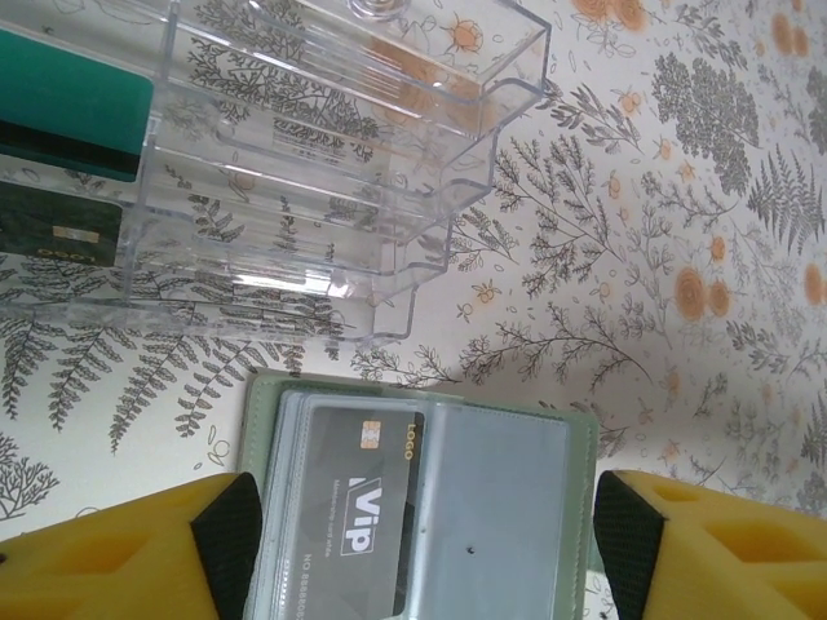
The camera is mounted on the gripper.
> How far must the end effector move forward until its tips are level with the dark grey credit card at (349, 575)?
6.8cm
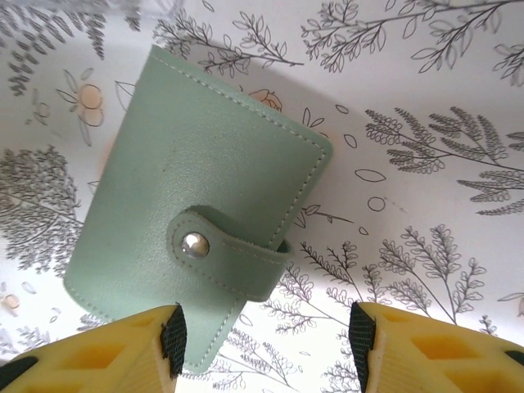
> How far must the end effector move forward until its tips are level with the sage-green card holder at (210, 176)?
3.1cm
